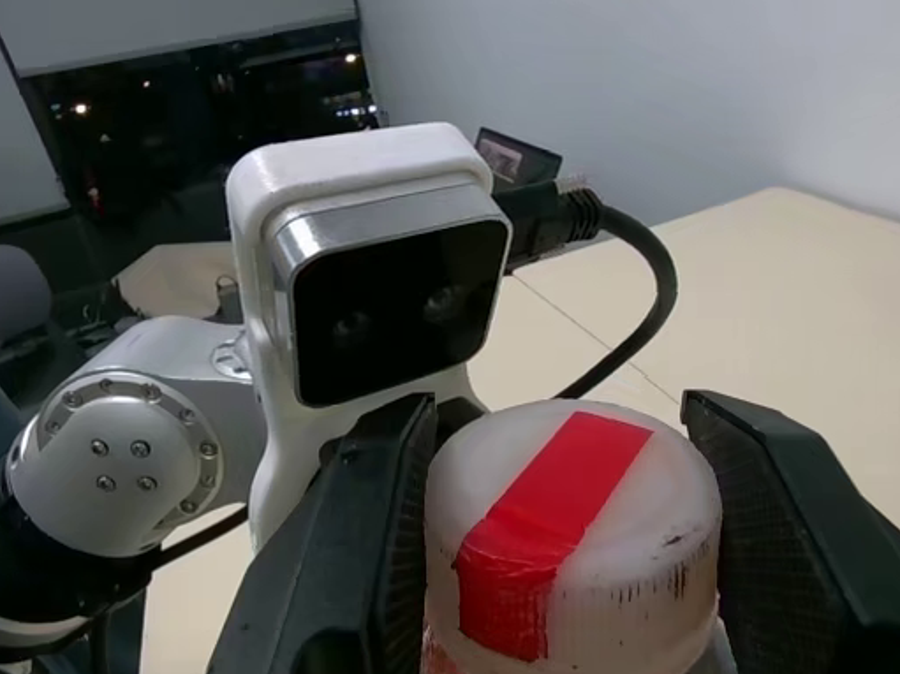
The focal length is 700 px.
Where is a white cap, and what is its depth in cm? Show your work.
Pixel: (575, 511)
Opposite edges: (428, 556), (715, 556)
Size in pixels = 715 - 428 = 287 px
True size ≈ 3.4 cm
Distance = focal length * true size / size in pixels = 700 * 3.4 / 287 = 8.3 cm
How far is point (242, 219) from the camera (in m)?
0.116
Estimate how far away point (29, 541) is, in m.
0.209
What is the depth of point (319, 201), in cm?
11.6
